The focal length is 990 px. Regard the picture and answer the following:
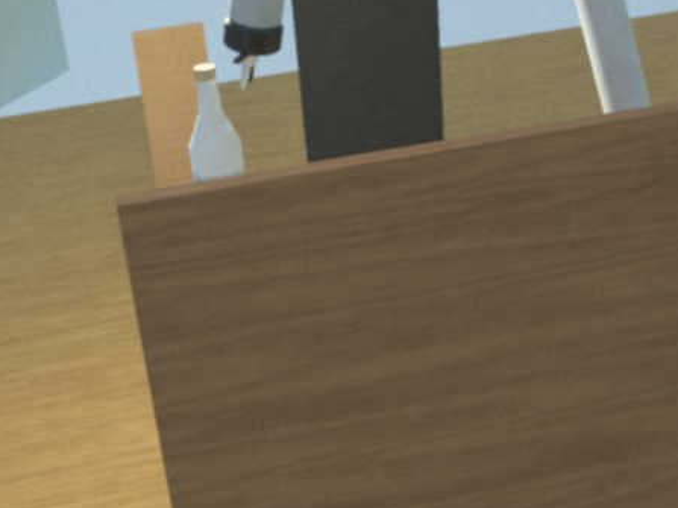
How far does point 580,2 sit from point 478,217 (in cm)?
59.2

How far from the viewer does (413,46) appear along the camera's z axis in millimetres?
2867

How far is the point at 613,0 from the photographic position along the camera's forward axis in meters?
1.193

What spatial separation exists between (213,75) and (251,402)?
2.432 ft

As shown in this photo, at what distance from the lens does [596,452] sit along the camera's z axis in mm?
833

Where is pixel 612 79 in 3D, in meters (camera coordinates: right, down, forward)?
(0.330, -0.212, 1.231)

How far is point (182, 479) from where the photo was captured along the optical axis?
746 mm

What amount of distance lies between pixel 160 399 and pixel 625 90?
767 millimetres

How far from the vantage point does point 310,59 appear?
2806 mm

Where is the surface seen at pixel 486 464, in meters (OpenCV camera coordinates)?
(0.117, 0.168, 0.811)

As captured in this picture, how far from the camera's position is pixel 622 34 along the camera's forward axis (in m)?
1.209

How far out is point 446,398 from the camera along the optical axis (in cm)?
77.5

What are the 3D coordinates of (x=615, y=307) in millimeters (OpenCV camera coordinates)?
(209, 40, 779)

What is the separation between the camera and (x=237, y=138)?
1.416 metres

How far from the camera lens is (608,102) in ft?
4.099
